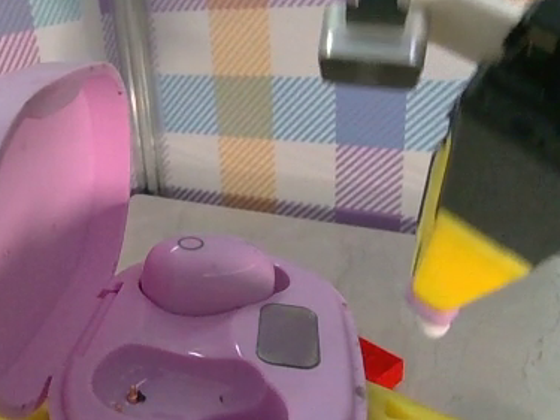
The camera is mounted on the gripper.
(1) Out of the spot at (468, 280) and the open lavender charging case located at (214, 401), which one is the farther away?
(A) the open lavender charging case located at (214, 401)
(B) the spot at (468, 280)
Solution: (B) the spot at (468, 280)
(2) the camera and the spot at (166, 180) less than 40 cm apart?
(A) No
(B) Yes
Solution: (A) No
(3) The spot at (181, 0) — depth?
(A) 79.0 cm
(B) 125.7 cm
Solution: (A) 79.0 cm
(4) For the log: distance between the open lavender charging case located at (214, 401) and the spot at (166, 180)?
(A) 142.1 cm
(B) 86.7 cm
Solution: (B) 86.7 cm
